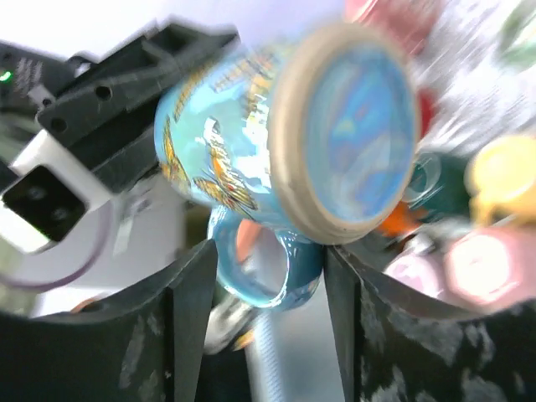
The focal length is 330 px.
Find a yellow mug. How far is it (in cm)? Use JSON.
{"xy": [501, 172], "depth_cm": 28.1}
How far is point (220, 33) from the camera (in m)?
0.15
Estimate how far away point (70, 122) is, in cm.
17.9
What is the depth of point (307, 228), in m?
0.11
